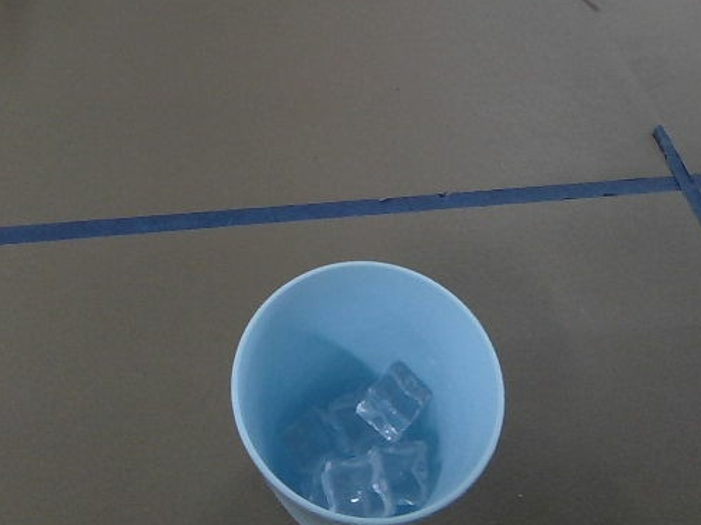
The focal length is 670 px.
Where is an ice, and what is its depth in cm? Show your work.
Pixel: (399, 398)
Opposite edges: (371, 426), (416, 376)
Size in pixels = √((416 − 371)² + (426 − 376)²) = 67 px
Actual size ≈ 2.3 cm
Depth = focal length × actual size / size in pixels = 670 × 2.3 / 67 = 23.0 cm
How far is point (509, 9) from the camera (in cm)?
43.6
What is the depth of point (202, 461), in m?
0.25
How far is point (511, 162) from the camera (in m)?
0.36
